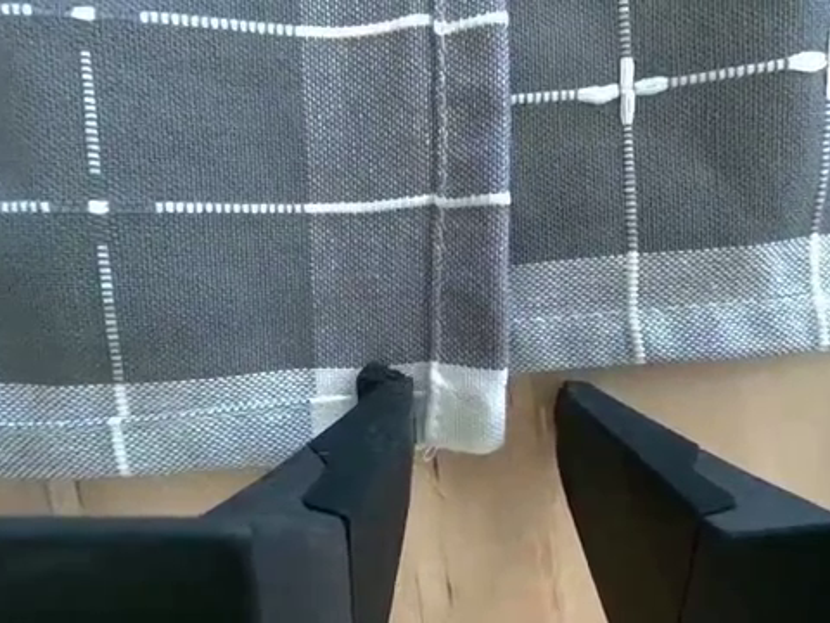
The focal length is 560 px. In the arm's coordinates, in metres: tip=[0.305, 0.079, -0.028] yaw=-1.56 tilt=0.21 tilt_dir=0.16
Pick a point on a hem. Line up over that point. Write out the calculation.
Hem: at (471, 407)
Spot straight below the gripper: (503, 409)
Error right in the image ≈ -0.006 m
Error up in the image ≈ 0.002 m
Image right, in the arm's axes = (cos(yaw), sin(yaw)) = (cos(-1.56), sin(-1.56)) = (0.011, -1.000)
Image up, in the arm's axes = (-sin(yaw), cos(yaw)) = (1.000, 0.011)
Move = error right × image right + error up × image up = -0.006 × (0.011, -1.000) + 0.002 × (1.000, 0.011) = (0.002, 0.006) m
Target = tip + move = (0.305, 0.079) + (0.002, 0.006) = (0.307, 0.085) m
Distance to move = √(0.002² + 0.006²) = 0.006 m
Lined up before the move (within 0.02 m)? 0.006 < 0.02, so yes
